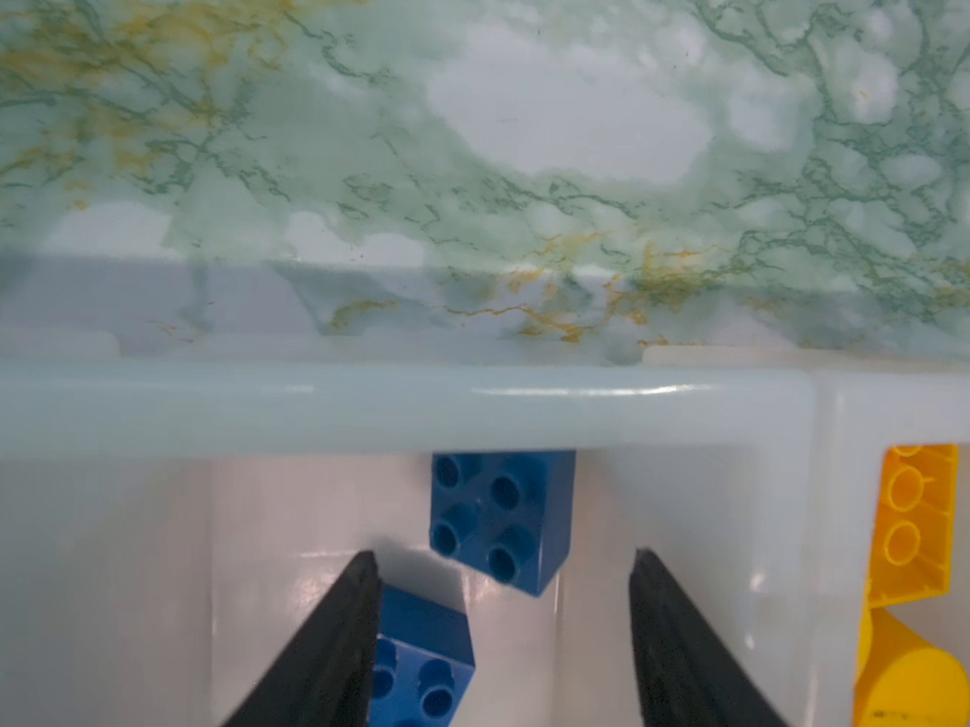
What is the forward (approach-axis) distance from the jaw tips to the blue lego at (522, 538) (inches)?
0.5 in
